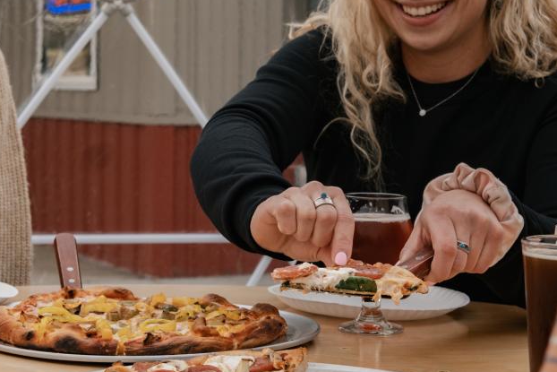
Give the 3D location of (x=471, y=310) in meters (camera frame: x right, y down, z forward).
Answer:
(0.42, 0.27, 2.63)

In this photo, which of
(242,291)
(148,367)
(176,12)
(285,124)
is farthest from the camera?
(176,12)

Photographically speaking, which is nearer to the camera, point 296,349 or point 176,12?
point 296,349

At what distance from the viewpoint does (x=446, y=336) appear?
7.54ft

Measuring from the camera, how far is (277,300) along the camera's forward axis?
2.62 metres

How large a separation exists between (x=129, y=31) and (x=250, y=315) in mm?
5190

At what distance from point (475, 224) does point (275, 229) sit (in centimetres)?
40

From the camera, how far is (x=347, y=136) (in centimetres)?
343

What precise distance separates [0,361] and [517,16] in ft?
6.20

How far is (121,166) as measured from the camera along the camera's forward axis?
822 centimetres

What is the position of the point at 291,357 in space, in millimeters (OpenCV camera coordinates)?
(19, 252, 1770)

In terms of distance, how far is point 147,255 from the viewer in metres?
8.34

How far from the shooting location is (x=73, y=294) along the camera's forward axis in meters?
2.34

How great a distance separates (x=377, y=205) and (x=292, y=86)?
1.21 meters

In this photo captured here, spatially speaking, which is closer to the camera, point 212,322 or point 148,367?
point 148,367

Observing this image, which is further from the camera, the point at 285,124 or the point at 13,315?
the point at 285,124

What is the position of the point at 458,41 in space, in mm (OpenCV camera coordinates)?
(508, -408, 3391)

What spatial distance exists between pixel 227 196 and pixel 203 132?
0.47m

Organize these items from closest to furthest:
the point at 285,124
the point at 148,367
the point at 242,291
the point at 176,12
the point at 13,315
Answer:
the point at 148,367 → the point at 13,315 → the point at 242,291 → the point at 285,124 → the point at 176,12

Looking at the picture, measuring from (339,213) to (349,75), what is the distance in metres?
1.22

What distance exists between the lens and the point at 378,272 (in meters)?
2.21

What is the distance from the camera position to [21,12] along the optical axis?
679 cm

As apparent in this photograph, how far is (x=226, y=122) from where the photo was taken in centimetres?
313
